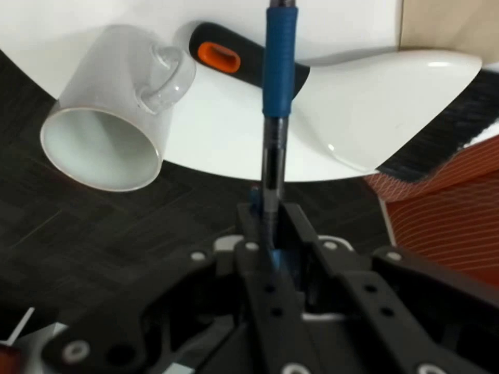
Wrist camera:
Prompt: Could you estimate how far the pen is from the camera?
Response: about 13.8 centimetres

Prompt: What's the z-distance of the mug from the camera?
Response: about 28.0 centimetres

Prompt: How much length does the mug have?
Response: about 13.9 centimetres

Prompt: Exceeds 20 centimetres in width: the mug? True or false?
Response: false

